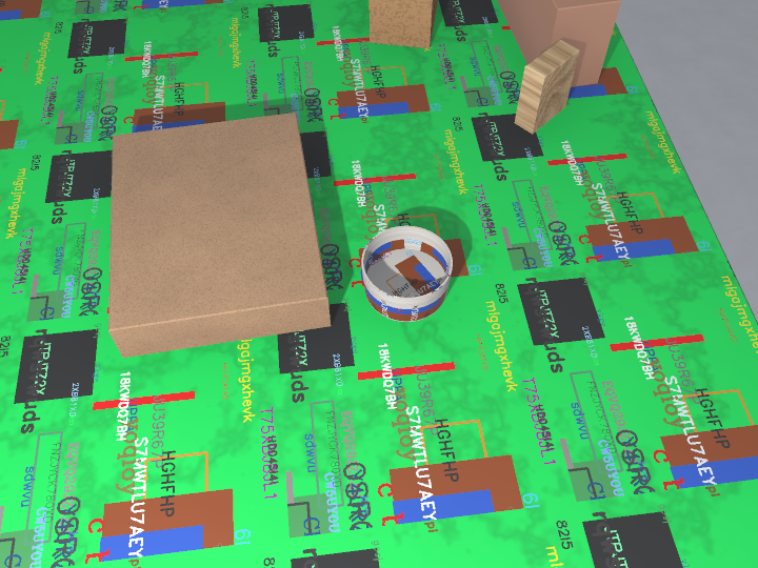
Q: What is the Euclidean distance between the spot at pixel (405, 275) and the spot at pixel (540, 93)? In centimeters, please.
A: 16.2 centimeters
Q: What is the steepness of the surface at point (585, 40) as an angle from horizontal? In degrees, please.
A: 90 degrees
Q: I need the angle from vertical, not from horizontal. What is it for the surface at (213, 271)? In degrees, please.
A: 90 degrees
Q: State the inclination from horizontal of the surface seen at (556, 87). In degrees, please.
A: 90 degrees
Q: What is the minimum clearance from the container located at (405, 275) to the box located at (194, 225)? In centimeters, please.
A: 2.3 centimeters
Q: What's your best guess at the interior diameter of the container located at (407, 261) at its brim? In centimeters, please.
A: 5.2 centimeters
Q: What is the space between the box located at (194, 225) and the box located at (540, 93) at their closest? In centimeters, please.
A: 15.6 centimeters
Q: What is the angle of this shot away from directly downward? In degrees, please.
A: 35 degrees
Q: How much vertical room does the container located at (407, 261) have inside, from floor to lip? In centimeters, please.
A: 2.1 centimeters
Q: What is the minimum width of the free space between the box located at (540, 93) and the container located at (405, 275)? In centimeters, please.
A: 13.6 centimeters
